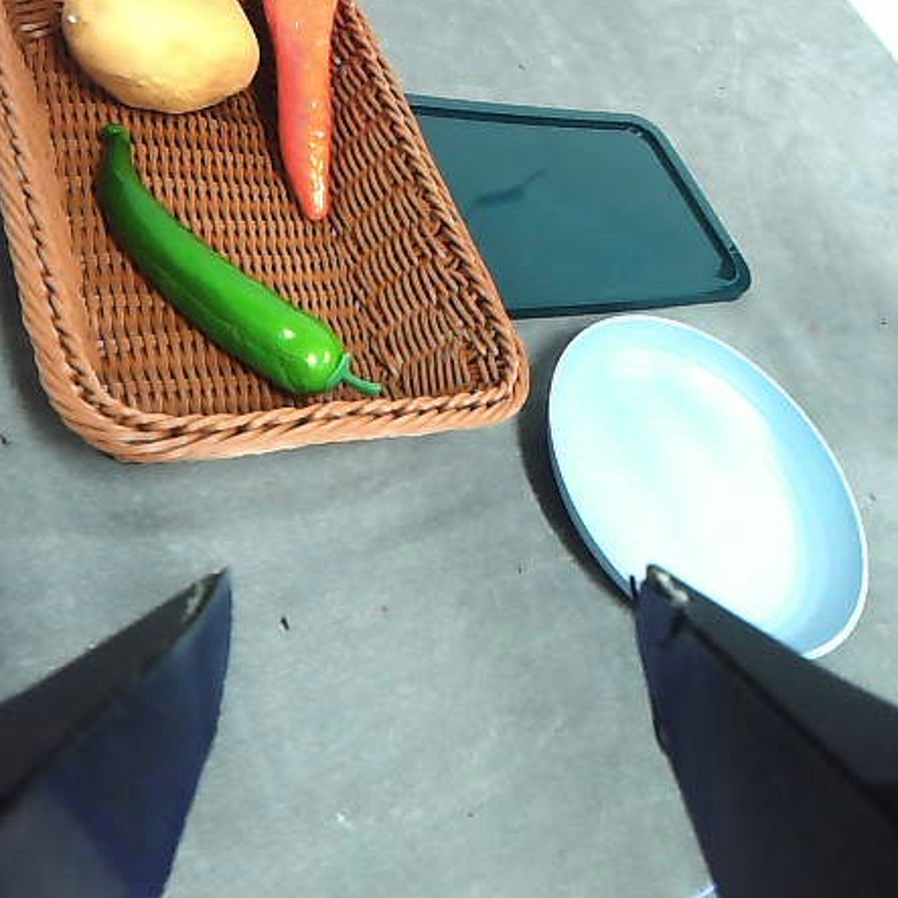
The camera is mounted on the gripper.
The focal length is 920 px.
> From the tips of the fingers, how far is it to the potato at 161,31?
The fingertips are 34.9 cm from the potato at 161,31.
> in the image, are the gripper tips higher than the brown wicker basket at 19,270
No.
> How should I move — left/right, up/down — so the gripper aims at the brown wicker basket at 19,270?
Slide 13.8 cm to the left and 0.9 cm up.
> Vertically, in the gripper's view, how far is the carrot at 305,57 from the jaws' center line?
The carrot at 305,57 is 7.6 cm up.
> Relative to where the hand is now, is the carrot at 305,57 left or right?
I'd say left.
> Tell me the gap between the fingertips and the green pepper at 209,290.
Approximately 26.2 cm.
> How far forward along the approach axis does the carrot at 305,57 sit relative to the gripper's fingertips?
I'd say 36.1 cm.
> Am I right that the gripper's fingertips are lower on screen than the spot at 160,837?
No.
